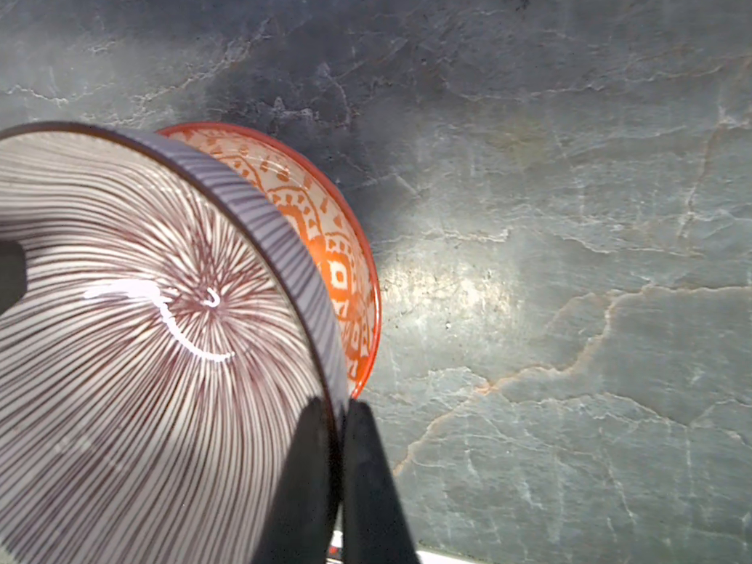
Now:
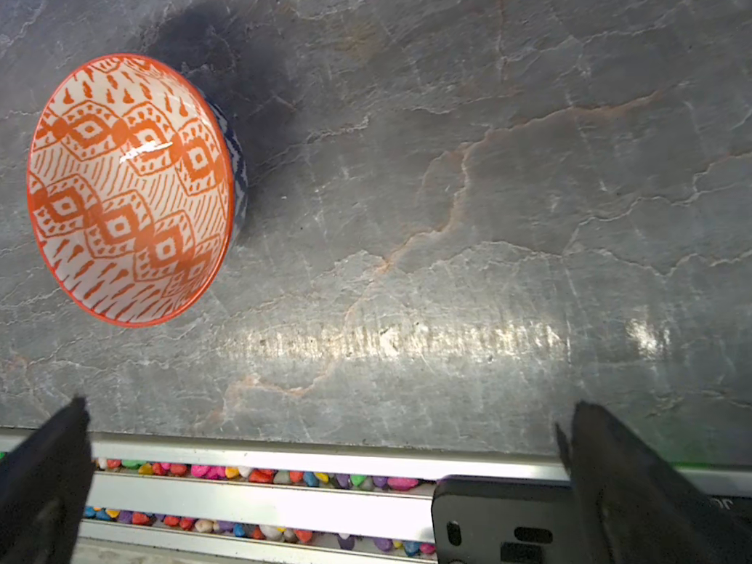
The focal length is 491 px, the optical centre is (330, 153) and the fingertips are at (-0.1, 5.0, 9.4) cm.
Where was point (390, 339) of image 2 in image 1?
[474, 458]
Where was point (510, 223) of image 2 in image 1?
[642, 382]
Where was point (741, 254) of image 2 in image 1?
out of view
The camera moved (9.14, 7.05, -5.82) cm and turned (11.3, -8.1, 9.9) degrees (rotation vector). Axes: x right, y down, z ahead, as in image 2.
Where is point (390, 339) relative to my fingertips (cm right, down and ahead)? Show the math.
Match in image 1: (474, 458)
Lens distortion: small
Corrected for the turn = (474, 458) rotated by (-11.3, 8.1, -9.9) degrees = (658, 596)
Disparity in x = 658 - 390 = 268 px
Pixels from centre = 658 - 330 = 328 px
Depth = (focal length · move right - pixels from centre · move ahead) / disparity = (491 · 9.14 - 328 · (-5.82)) / 268 = (4487.74 - (-1908.96)) / 268 = 6396.7 / 268 = 23.9 cm
Right of the camera ≈ 2.9 cm
Down from the camera ≈ 8.4 cm
Offset = (right, down, depth) - fingertips = (2.9, 8.4, 23.9) - (-0.1, 5.0, 9.4) = (3.0, 3.4, 14.5) cm
Is that point where the fingertips would close? no
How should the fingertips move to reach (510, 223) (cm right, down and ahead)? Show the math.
Match in image 1: (642, 382)
Lens distortion: small
Corrected for the turn = (642, 382) rotated by (-11.3, 8.1, -9.9) degrees = (853, 471)
Disparity in x = 853 - 510 = 343 px
Pixels from centre = 853 - 330 = 523 px
Depth = (focal length · move right - pixels from centre · move ahead) / disparity = (491 · 9.14 - 523 · (-5.82)) / 343 = (4487.74 - (-3043.86)) / 343 = 7531.6 / 343 = 22.0 cm
Right of the camera ≈ 8.0 cm
Down from the camera ≈ 2.9 cm
Offset = (right, down, depth) - fingertips = (8.0, 2.9, 22.0) - (-0.1, 5.0, 9.4) = (8.1, -2.1, 12.6) cm
Is that point where the fingertips would close? no
